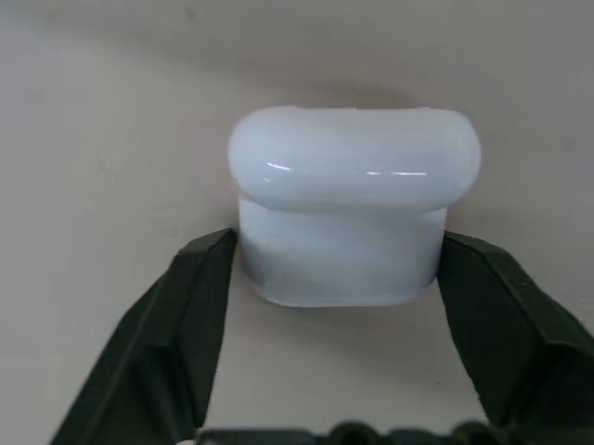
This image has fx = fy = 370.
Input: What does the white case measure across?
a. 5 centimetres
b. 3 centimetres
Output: a. 5 centimetres
